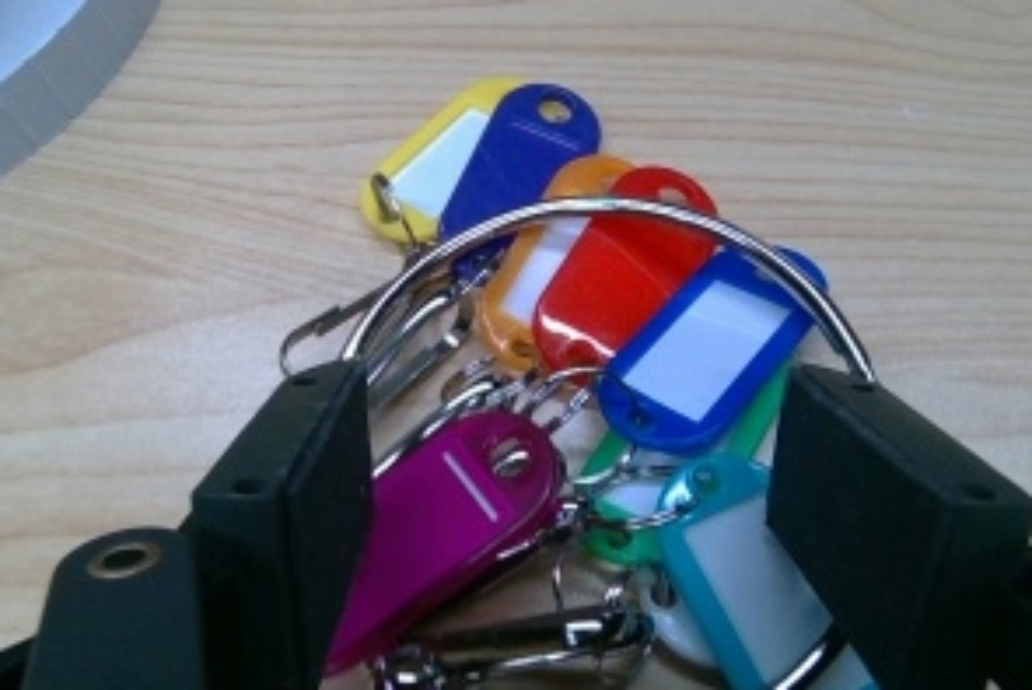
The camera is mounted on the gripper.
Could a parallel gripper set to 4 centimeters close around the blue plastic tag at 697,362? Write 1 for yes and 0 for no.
1
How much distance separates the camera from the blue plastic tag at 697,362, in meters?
Along the camera's viewing axis, the blue plastic tag at 697,362 is 0.117 meters out.
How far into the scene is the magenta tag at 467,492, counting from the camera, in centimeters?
Measured from the camera, the magenta tag at 467,492 is 10.4 centimeters away.
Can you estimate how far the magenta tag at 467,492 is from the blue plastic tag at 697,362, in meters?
A string stretched from the blue plastic tag at 697,362 to the magenta tag at 467,492 would measure 0.042 meters.
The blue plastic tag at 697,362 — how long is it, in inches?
The true length of the blue plastic tag at 697,362, not its pixel size, is 1.2 inches.
